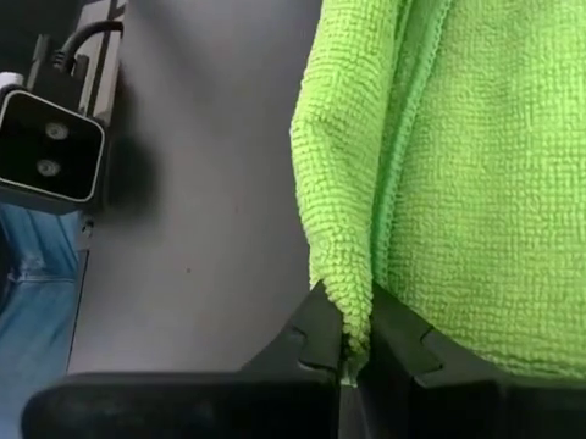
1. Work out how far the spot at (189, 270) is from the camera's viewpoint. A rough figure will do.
roughly 6 inches
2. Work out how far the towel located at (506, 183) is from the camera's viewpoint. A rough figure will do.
roughly 4 inches
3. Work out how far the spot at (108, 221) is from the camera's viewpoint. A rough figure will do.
roughly 8 inches
